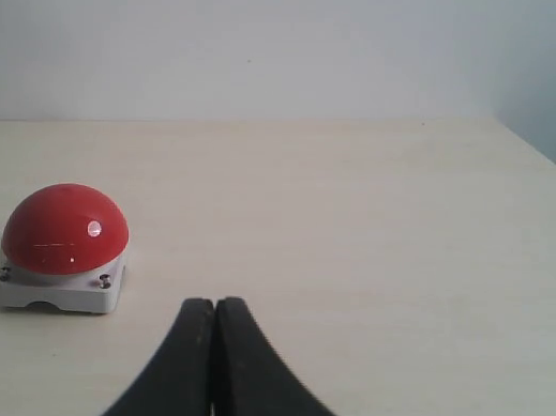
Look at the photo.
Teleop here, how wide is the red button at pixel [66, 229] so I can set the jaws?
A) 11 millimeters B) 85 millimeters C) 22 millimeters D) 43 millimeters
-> B)
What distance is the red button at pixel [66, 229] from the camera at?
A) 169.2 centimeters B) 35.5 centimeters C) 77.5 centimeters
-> B)
